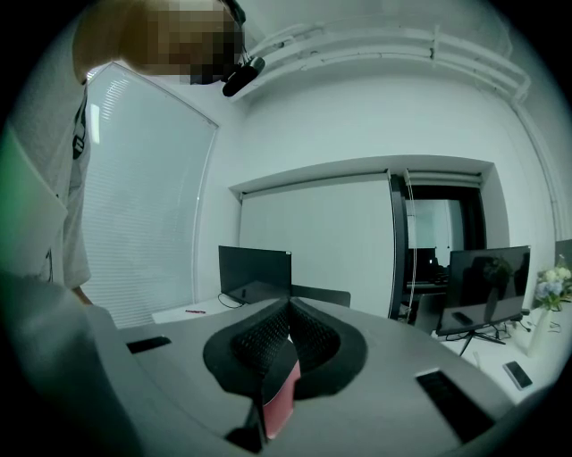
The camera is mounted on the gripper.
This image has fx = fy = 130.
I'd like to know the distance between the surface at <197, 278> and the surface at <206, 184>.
0.81 meters

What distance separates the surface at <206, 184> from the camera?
1.05 meters

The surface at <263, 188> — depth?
1.28 meters

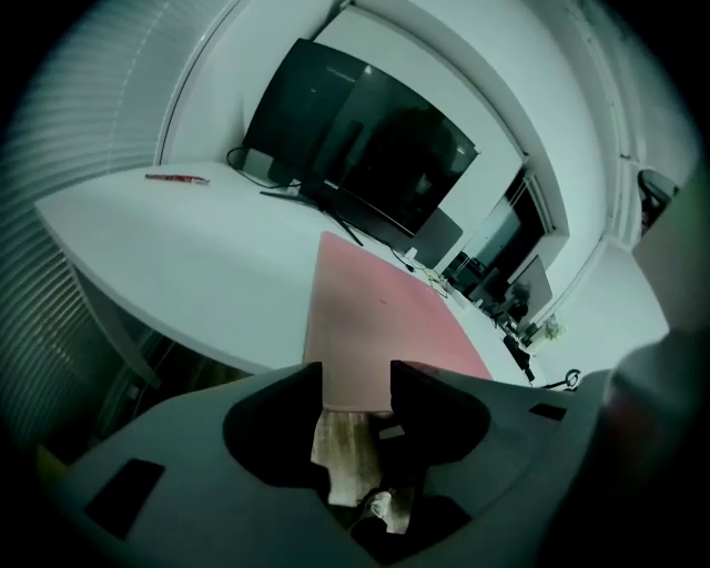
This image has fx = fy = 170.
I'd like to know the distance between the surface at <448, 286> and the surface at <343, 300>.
0.67 meters

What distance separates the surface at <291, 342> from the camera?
0.16 meters

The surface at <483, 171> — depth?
0.71 meters

